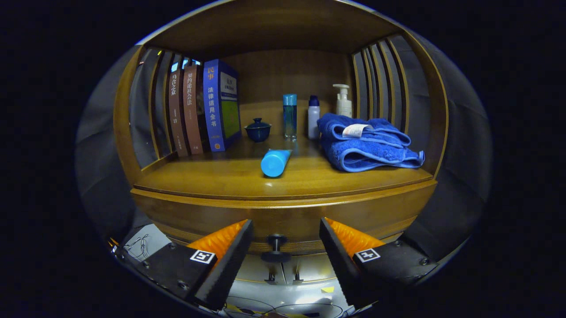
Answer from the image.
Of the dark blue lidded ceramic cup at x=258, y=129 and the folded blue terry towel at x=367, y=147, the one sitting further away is the dark blue lidded ceramic cup.
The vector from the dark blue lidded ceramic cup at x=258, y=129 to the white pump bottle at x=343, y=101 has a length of 0.244 m.
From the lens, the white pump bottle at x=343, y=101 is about 0.336 m away.
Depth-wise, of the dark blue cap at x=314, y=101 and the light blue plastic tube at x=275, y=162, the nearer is the light blue plastic tube.
